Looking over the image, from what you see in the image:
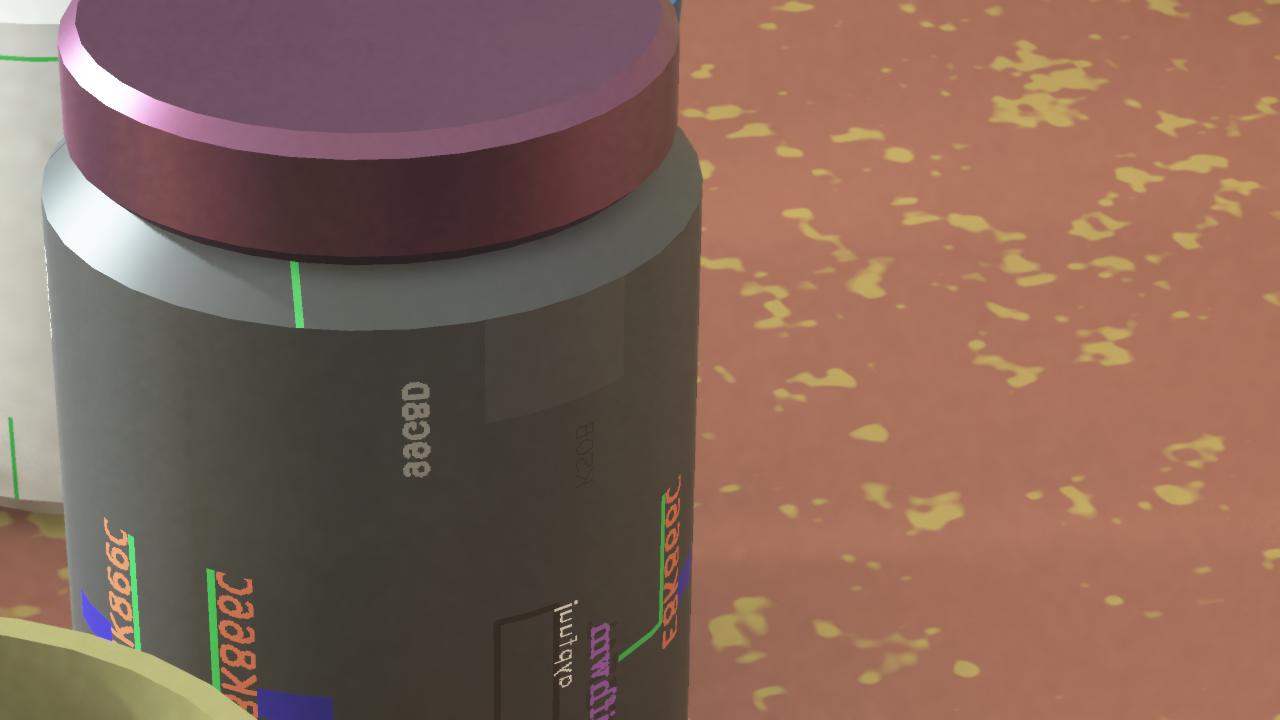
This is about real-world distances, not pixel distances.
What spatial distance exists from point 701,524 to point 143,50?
20.3 centimetres

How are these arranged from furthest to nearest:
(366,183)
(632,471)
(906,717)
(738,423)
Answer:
(738,423), (906,717), (632,471), (366,183)

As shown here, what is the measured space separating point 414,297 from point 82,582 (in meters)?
0.064

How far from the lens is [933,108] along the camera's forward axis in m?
0.695

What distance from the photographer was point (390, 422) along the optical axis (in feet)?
1.208

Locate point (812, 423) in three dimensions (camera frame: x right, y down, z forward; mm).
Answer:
(29, 11, 586)

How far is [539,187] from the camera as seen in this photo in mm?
365

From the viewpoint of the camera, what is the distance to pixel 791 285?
0.629 meters

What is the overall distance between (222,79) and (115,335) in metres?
0.030

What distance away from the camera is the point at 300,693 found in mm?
385

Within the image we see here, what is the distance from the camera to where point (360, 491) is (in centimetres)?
37.2

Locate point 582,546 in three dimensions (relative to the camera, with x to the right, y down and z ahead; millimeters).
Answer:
(-6, 20, 386)

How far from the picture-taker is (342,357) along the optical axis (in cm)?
36.4

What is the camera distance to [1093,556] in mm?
551

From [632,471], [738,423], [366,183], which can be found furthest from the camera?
[738,423]

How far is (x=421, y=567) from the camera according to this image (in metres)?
0.377

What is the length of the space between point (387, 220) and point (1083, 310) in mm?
282

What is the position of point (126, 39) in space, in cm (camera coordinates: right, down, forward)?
(-5.5, -3.4, 37.6)

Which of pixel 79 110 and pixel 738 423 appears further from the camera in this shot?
pixel 738 423

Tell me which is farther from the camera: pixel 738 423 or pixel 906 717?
pixel 738 423

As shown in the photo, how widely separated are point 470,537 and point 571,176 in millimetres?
41

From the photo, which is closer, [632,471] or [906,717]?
[632,471]

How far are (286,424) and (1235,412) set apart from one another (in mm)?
261
